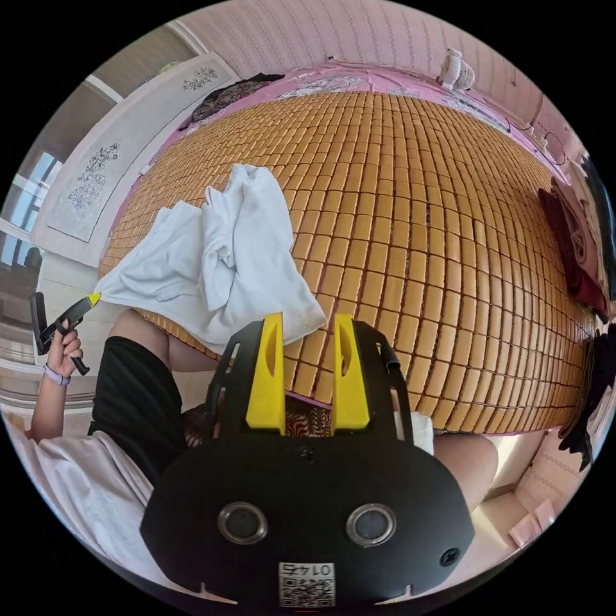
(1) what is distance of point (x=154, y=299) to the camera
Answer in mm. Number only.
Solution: 245
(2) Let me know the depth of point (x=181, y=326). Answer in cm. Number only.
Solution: 23.7
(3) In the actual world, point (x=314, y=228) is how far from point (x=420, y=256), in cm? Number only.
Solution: 13.0
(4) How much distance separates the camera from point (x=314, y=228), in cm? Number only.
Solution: 20.9
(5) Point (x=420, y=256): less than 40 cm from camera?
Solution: yep
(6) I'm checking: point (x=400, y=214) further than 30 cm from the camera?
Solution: nope
